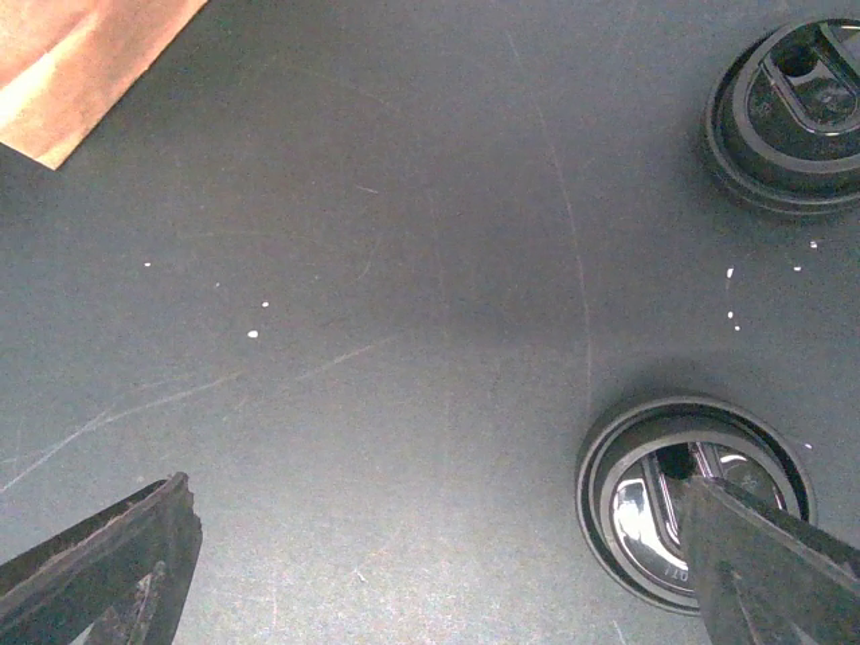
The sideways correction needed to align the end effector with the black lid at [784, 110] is fifteen centimetres to the right.
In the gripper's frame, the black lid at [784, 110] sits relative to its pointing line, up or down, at six centimetres up.
